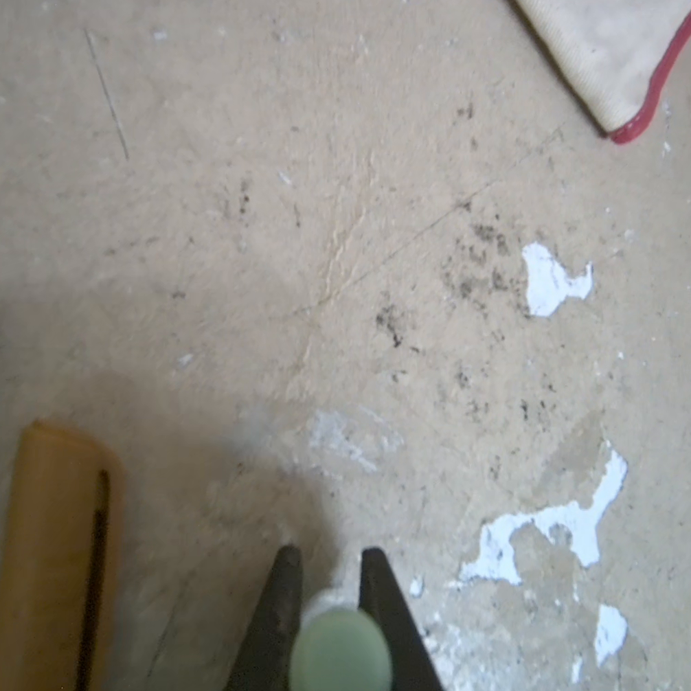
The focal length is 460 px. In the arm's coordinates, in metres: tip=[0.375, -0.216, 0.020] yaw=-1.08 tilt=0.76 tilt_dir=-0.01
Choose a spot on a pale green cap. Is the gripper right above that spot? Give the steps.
Pale green cap: at (338, 671)
Going straight down, the gripper lands at: (318, 567)
Gap right in the picture ~ -0.016 m (measured parallel to the ground, though from here the point appears right of the landing spot)
Gap up in the picture ~ 0.003 m
Picture right, in the arm's axes = (cos(yaw), sin(yaw)) = (cos(-1.08), sin(-1.08)) = (0.471, -0.882)
Picture up, in the arm's axes = (-sin(yaw), cos(yaw)) = (0.882, 0.471)
Move = gap right * picture right + gap up * picture up = -0.016 * (0.471, -0.882) + 0.003 * (0.882, 0.471) = (-0.005, 0.016) m
New position = tip + move = (0.375, -0.216) + (-0.005, 0.016) = (0.370, -0.200) m
Length of the move = sqrt((-0.005)**2 + 0.016**2) = 0.017 m
Lined up (within 0.02 m)? 0.017 < 0.02, so yes
